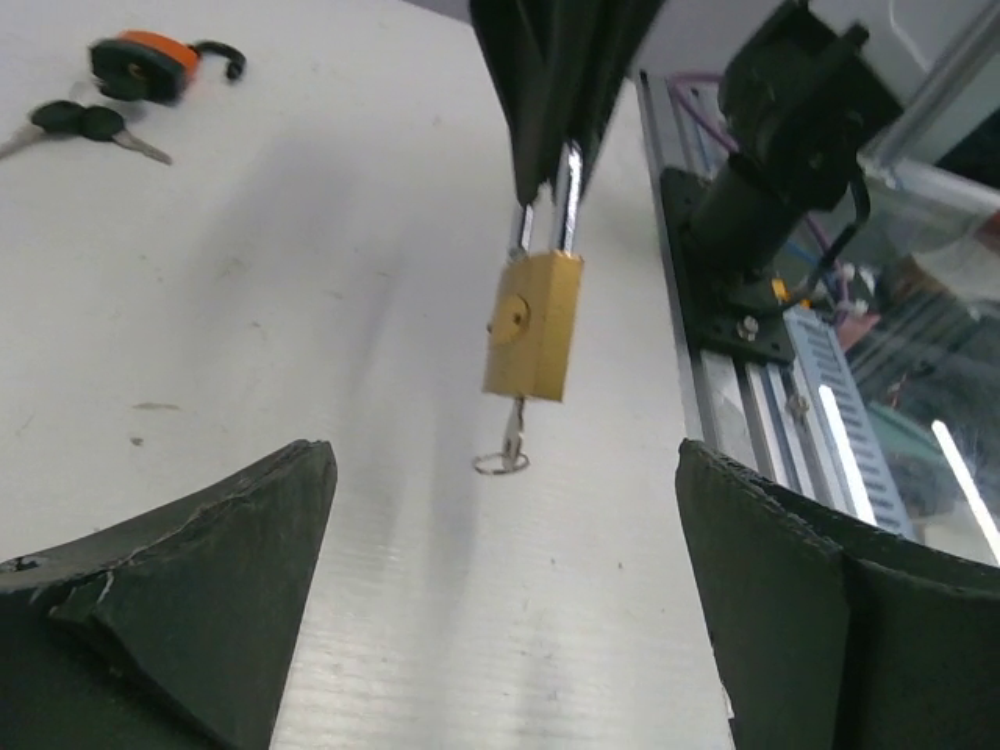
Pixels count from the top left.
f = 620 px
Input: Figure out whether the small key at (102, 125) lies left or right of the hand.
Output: Left, no doubt.
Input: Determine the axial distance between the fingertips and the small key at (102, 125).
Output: About 22.2 cm, forward only.
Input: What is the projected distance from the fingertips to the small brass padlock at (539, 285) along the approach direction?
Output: Looks like 4.3 cm.
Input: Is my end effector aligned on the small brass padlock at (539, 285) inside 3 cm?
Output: yep
